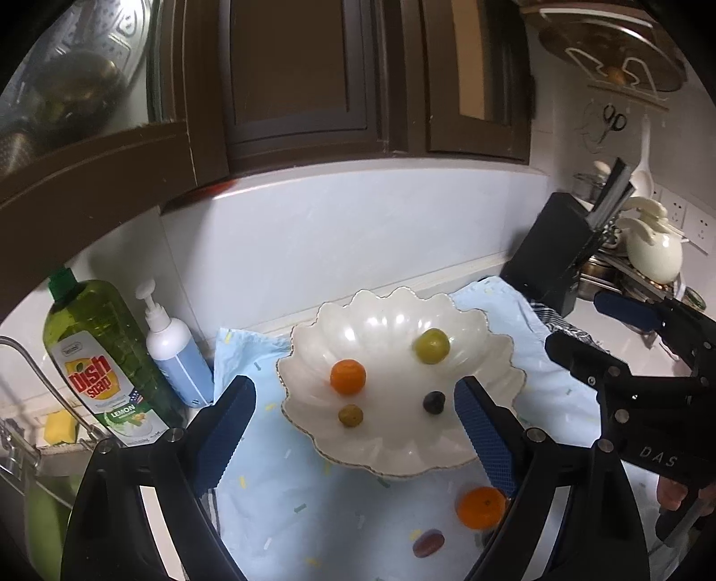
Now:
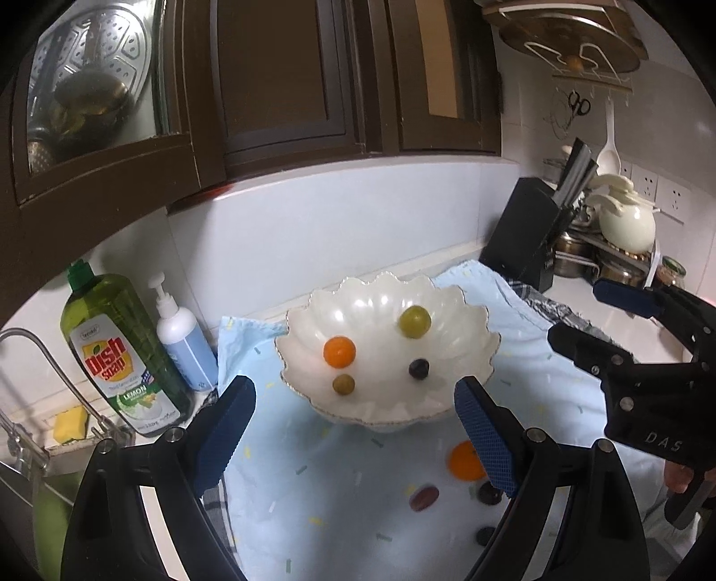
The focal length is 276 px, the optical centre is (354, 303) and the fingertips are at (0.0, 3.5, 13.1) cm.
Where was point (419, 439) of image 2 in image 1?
[429, 482]
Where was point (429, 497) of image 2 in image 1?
[434, 544]
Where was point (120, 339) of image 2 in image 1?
[104, 357]
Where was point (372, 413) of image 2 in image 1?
[380, 451]
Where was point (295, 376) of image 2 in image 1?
[297, 406]
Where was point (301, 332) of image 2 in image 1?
[307, 351]
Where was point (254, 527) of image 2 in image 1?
[248, 562]
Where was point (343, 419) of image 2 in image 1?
[348, 464]
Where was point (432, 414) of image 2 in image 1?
[448, 466]
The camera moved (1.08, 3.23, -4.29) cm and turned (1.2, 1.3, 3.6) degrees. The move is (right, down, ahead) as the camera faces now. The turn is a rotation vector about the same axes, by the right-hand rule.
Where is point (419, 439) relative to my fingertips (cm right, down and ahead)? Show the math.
Match in image 1: (429, 482)
Lens distortion: too large to triangulate
Depth by eye ≈ 27.6 cm
Right of the camera ≈ 7.3 cm
Down from the camera ≈ 15.2 cm
Offset = (right, down, depth) − fingertips = (7.3, 15.2, 27.6) − (0.0, 3.5, 13.1) = (7.3, 11.7, 14.5) cm
Between the fingers? no
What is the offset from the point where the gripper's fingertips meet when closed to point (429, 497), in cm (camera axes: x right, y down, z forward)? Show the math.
Match in image 1: (434, 544)
Lens distortion: too large to triangulate
Depth by eye ≈ 21.0 cm
Right of the camera ≈ 7.2 cm
Down from the camera ≈ 18.7 cm
Offset = (right, down, depth) − fingertips = (7.2, 18.7, 21.0) − (0.0, 3.5, 13.1) = (7.2, 15.2, 7.9) cm
Between the fingers? no
